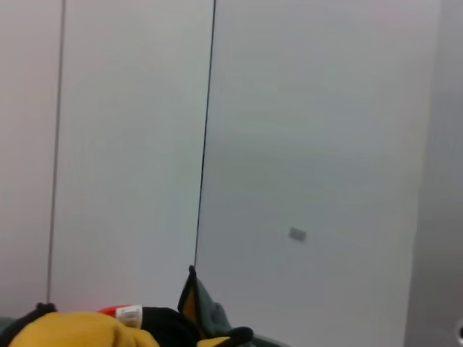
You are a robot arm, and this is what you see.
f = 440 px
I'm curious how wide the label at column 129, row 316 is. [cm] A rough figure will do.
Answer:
Around 2 cm across.
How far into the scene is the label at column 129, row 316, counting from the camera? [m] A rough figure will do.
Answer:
Looks like 0.37 m.
